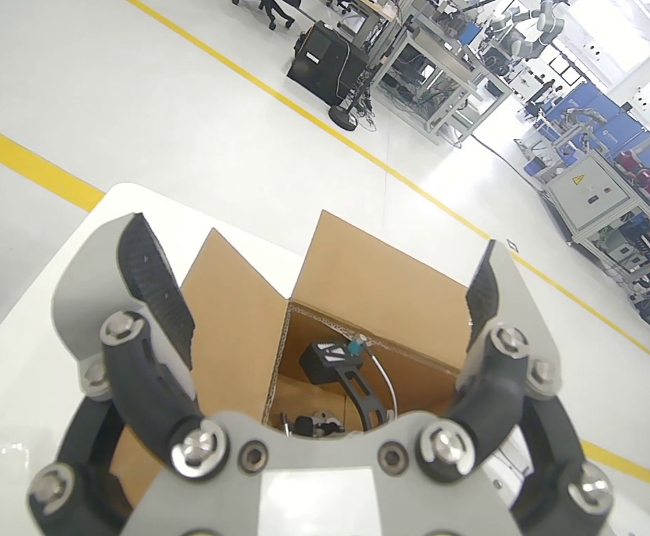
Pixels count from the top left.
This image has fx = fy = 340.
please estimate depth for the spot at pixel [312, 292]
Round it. 0.4 m
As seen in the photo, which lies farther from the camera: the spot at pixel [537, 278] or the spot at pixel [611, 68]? the spot at pixel [611, 68]
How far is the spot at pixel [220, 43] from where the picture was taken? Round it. 2.1 m
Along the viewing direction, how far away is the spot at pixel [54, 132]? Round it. 1.1 m
